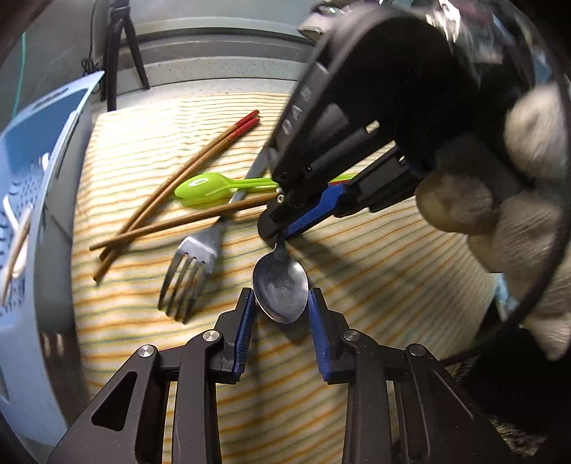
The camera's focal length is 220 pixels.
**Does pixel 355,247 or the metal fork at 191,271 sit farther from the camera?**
pixel 355,247

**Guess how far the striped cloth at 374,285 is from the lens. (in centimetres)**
~15.2 centimetres

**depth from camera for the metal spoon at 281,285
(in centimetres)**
~12.2 centimetres

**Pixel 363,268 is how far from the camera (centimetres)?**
~15.8 centimetres

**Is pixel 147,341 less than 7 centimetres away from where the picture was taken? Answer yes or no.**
no

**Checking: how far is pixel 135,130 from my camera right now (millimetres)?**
~170 millimetres

